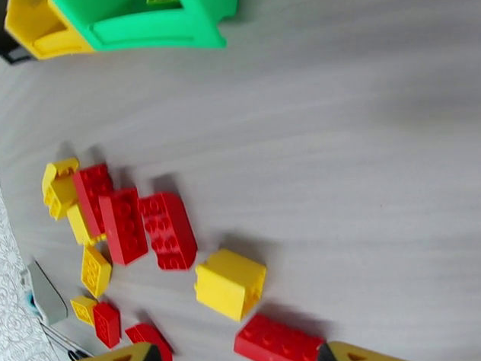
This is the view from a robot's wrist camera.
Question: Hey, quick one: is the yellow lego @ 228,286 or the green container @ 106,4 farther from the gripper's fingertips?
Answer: the green container

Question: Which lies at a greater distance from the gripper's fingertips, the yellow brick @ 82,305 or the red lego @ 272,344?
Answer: the yellow brick

